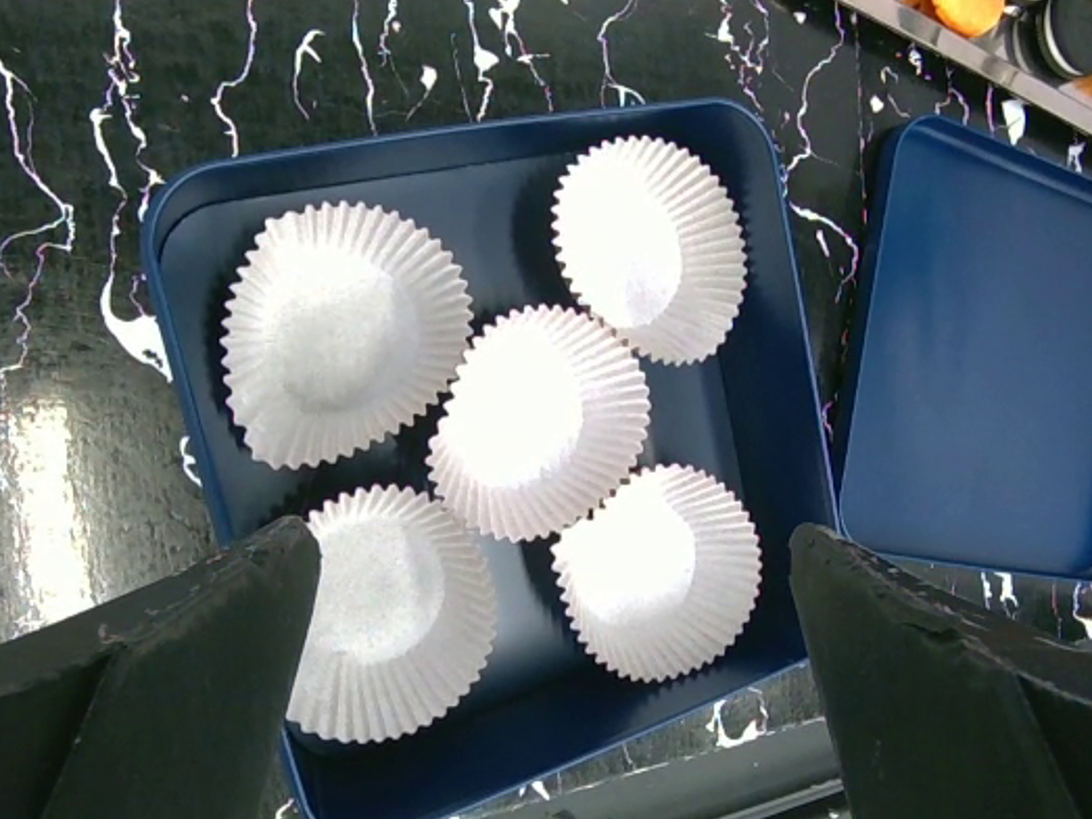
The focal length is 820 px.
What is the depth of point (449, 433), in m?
0.249
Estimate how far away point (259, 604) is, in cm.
11.8
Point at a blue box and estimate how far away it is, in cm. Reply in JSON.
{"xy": [740, 416], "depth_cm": 30.7}
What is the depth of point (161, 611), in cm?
9.4
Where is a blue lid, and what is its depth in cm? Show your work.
Pixel: (1017, 276)
Edges: (973, 565), (1037, 156)
Size in the image = √((1037 - 973)² + (565 - 156)²) = 414 px
Physical size ≈ 18.8 cm
Distance from the camera = focal length × physical size / size in the image = 820 × 18.8 / 414 = 37.2 cm
